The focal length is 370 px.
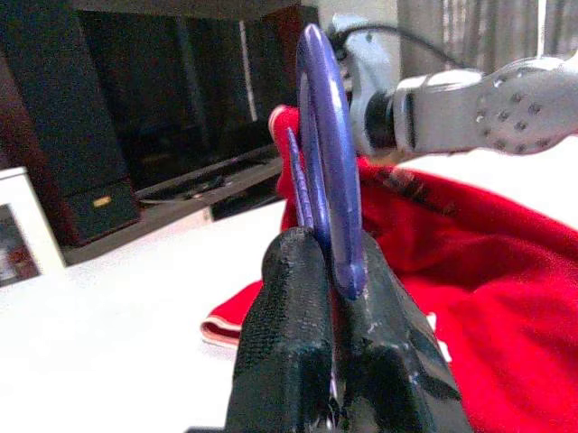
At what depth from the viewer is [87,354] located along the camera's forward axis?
1.307 ft

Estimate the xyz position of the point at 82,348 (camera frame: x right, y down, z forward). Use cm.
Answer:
(-23.7, 14.8, 41.3)

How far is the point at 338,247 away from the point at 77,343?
0.464m

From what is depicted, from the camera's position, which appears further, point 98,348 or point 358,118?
point 98,348

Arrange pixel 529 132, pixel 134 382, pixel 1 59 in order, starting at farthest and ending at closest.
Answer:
1. pixel 1 59
2. pixel 134 382
3. pixel 529 132

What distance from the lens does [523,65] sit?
21.4cm

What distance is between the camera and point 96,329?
447 millimetres

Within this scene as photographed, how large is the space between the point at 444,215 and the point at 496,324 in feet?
0.381

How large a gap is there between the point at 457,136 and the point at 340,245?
0.211 m

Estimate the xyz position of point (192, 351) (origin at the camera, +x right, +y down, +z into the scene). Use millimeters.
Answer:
(-99, 133, 363)

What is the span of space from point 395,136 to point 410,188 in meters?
0.088

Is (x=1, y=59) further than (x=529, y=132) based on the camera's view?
Yes

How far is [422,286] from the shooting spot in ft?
1.111

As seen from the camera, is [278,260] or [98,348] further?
[98,348]

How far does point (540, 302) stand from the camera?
26.1 centimetres

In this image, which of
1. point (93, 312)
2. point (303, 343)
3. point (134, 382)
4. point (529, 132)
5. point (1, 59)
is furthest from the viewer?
point (1, 59)

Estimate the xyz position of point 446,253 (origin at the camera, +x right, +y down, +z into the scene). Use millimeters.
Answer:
(142, 34, 340)

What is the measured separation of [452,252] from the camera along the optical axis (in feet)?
1.101

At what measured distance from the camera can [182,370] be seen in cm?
33.9

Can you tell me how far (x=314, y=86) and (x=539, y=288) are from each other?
27.9 centimetres

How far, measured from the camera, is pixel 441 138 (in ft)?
0.827

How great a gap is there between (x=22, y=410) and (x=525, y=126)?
0.461 m

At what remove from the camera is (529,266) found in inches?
11.33
